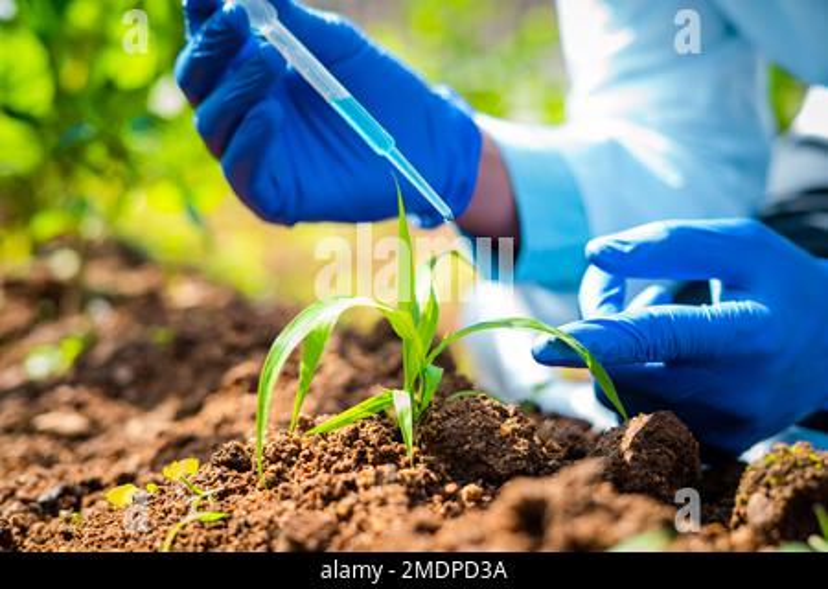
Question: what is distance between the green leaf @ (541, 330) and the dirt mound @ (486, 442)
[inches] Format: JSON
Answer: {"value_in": 2.3}

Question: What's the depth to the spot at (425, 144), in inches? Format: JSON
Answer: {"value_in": 34.8}

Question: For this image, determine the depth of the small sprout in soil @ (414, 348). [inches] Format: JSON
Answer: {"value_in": 27.4}

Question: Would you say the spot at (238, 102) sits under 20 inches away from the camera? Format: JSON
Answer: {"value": false}

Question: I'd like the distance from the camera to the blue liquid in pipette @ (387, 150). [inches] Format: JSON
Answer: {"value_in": 29.7}

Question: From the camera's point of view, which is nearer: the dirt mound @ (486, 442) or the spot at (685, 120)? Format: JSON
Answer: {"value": "dirt mound @ (486, 442)"}

